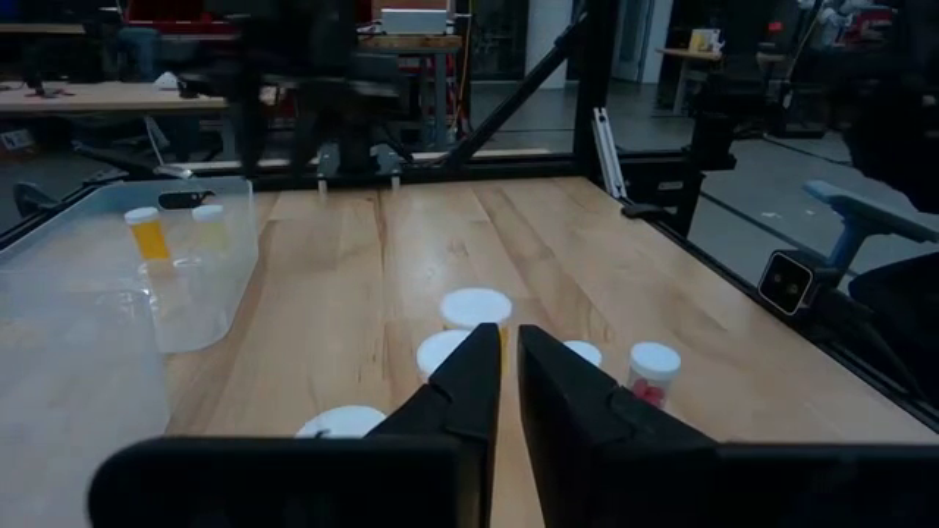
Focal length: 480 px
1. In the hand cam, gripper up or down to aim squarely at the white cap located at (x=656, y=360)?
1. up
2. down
2
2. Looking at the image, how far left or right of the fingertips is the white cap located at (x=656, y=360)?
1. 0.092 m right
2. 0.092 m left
1
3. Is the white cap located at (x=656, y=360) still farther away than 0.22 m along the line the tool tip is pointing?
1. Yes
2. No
2
